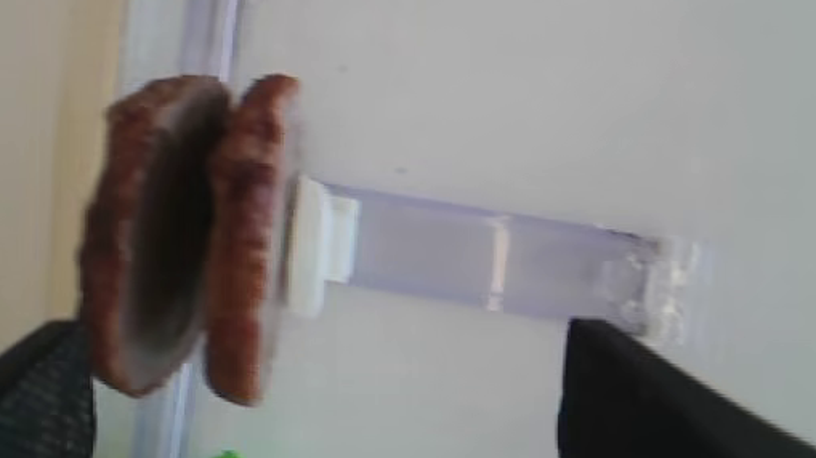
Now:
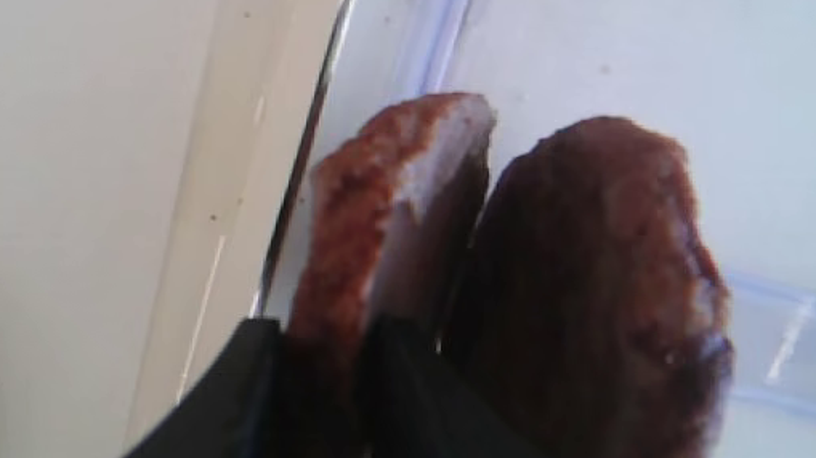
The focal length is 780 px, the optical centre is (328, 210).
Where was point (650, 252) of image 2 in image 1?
[236, 126]
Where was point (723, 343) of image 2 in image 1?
[257, 165]
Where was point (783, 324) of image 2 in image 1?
[515, 236]
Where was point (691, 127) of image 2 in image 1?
[410, 97]
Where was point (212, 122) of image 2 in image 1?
[73, 133]
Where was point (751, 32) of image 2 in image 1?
[437, 25]
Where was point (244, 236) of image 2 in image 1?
hidden
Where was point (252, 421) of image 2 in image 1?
on the gripper
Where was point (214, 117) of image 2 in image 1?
[74, 129]
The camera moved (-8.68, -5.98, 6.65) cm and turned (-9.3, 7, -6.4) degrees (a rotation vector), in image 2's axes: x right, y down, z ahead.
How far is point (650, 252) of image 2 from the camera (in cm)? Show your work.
Same point in image 1: (236, 126)
Lens distortion: small
Without the rotation = (236, 126) rotated by (9.3, -7, 6.4) degrees = (151, -25)
Disparity in x = 151 - 650 = -499 px
Pixels from centre = 151 - 328 = -177 px
Depth = (focal length × move right - pixels from centre × move ahead) / disparity = (780 × (-8.68) - (-177) × 6.65) / (-499) = (-6770.4 - (-1177.05)) / (-499) = -5593.35 / (-499) = 11.2 cm
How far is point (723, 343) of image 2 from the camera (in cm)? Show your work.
Same point in image 1: (257, 165)
Lens distortion: small
Without the rotation = (257, 165) rotated by (9.3, -7, 6.4) degrees = (169, 20)
Disparity in x = 169 - 723 = -554 px
Pixels from centre = 169 - 328 = -159 px
Depth = (focal length × move right - pixels from centre × move ahead) / disparity = (780 × (-8.68) - (-159) × 6.65) / (-554) = (-6770.4 - (-1057.35)) / (-554) = -5713.05 / (-554) = 10.3 cm
